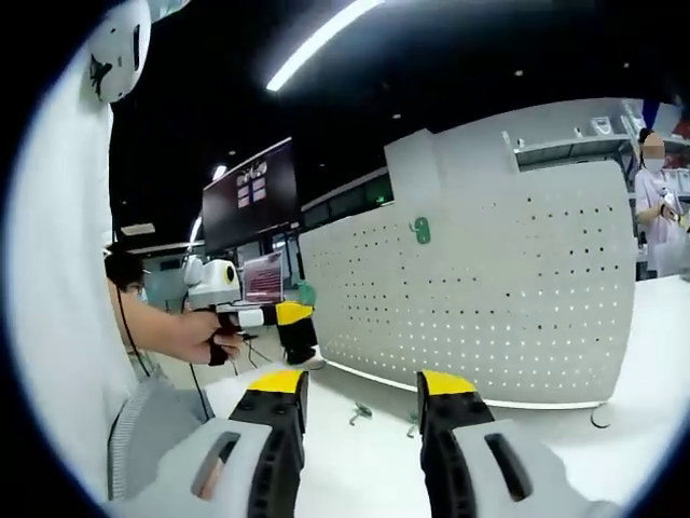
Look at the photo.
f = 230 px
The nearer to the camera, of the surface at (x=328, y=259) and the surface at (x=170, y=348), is the surface at (x=170, y=348).
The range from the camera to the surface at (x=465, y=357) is 0.335m.
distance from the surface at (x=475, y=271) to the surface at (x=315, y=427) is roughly 0.382m
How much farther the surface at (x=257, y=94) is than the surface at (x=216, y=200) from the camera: 0.758m.
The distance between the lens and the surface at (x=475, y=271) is 0.311m.
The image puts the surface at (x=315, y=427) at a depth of 0.333m.
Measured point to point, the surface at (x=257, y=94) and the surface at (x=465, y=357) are 2.591m apart.
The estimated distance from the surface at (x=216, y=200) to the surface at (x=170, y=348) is 0.896m.
